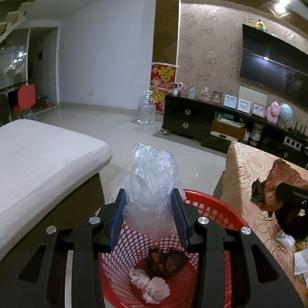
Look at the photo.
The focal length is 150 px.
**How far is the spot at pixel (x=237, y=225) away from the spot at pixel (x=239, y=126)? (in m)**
1.35m

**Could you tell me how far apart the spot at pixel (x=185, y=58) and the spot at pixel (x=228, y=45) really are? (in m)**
0.58m

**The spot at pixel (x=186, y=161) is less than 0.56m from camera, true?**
no

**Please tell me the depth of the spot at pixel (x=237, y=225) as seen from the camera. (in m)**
0.17m

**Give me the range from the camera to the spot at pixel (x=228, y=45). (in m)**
1.20m

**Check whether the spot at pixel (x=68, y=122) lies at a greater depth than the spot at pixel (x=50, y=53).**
no

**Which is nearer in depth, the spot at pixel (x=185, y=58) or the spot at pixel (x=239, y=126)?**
the spot at pixel (x=239, y=126)

